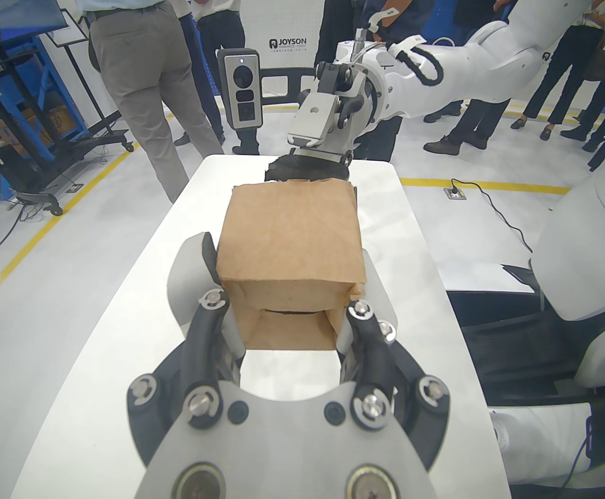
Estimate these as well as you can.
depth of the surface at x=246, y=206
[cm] 13.1 centimeters
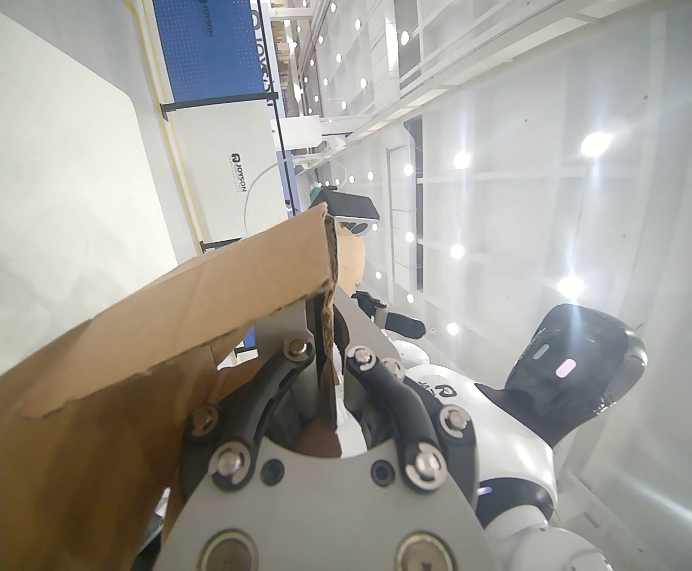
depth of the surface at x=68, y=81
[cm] 34.6 centimeters
